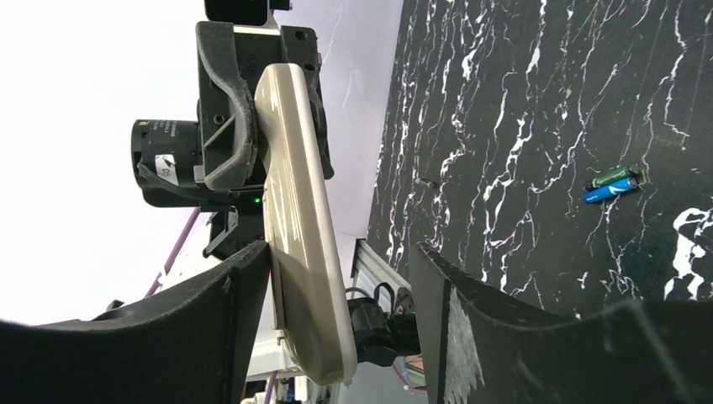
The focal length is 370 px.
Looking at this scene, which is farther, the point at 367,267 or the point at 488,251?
the point at 367,267

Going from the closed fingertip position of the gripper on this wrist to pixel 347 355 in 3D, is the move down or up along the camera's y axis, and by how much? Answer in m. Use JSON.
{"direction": "down", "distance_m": 0.033}

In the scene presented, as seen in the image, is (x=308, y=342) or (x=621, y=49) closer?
(x=308, y=342)

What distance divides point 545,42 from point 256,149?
1.252 feet

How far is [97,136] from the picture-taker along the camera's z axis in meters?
0.62

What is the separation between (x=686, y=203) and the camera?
0.27 meters

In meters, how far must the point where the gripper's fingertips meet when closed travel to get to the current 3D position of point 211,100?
0.13

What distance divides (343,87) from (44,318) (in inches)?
28.15

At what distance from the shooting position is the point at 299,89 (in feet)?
0.49

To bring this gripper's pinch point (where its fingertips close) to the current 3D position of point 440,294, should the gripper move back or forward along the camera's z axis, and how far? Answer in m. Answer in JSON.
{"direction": "back", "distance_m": 0.059}

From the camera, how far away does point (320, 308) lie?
126mm

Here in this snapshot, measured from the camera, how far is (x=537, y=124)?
15.68 inches

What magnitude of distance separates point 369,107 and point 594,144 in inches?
19.65

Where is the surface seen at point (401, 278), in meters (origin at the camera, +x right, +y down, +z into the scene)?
(0.080, 0.131, 0.660)

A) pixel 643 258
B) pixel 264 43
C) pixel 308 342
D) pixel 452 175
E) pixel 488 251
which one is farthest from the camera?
pixel 452 175

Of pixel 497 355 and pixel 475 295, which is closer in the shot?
pixel 497 355

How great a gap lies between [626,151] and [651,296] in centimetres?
12.0

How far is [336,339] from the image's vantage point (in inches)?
4.89

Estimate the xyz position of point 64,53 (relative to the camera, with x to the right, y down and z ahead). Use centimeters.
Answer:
(-47.3, -24.6, 58.3)

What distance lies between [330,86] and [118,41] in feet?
1.22

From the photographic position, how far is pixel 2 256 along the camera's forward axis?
0.62 meters

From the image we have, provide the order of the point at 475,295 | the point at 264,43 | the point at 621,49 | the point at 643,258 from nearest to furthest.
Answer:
1. the point at 475,295
2. the point at 264,43
3. the point at 643,258
4. the point at 621,49

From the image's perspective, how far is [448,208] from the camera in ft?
1.78

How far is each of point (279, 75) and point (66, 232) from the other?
700 mm

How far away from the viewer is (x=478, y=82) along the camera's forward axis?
1.633 feet

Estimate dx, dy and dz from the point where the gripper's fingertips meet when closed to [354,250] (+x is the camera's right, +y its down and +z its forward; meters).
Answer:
(0.001, 0.087, 0.705)

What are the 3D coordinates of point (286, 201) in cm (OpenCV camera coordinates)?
(-2.7, -0.2, 14.0)
